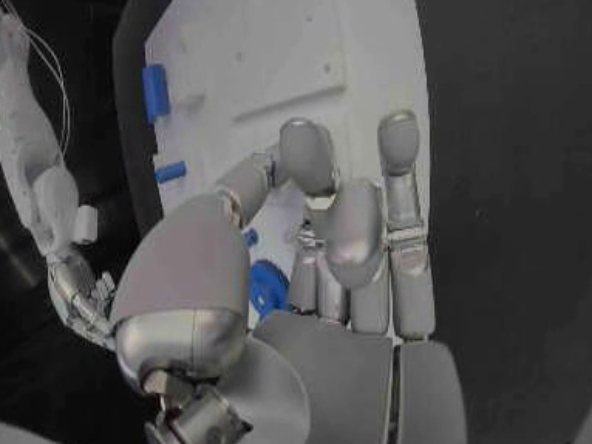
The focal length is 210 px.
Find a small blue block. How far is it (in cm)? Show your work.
Position in the image: (153, 76)
Opposite edges: (152, 65), (159, 116)
Span in pixels = sqrt((159 - 152)^2 + (116 - 65)^2) = 51 px
True span: about 6.0 cm
Distance = focal length * true span / span in pixels = 210 * 6.0 / 51 = 24.7 cm
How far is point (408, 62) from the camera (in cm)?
9.4
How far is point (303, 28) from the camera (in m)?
0.123
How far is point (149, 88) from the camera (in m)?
0.248
